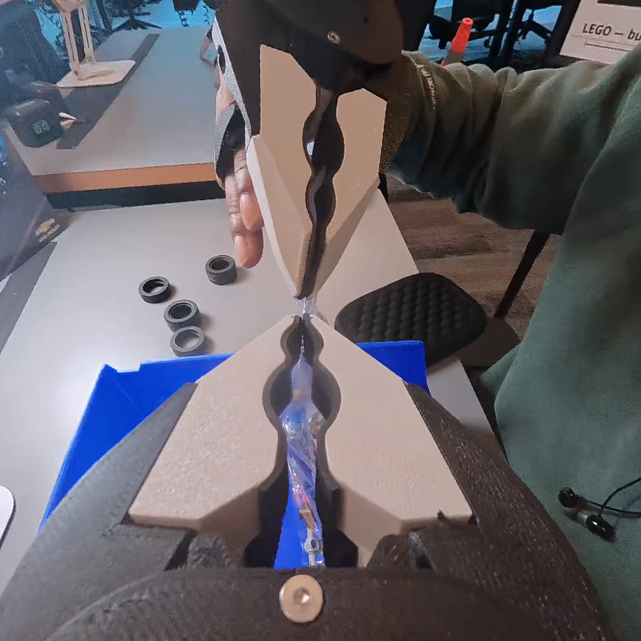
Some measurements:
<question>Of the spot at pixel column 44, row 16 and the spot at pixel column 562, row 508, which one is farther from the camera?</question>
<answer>The spot at pixel column 44, row 16 is further.</answer>
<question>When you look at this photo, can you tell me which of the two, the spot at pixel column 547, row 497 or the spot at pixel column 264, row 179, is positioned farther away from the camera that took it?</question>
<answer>That would be the spot at pixel column 547, row 497.</answer>
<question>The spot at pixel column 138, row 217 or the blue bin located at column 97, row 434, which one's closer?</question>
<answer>The blue bin located at column 97, row 434 is the nearer one.</answer>
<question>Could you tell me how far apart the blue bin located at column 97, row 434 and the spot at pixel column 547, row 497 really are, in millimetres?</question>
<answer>That's roughly 372 mm.</answer>
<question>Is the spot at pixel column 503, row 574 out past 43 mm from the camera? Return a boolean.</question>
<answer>True</answer>
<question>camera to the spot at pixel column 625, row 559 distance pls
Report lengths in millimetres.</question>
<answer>Roughly 236 mm from the viewpoint.</answer>
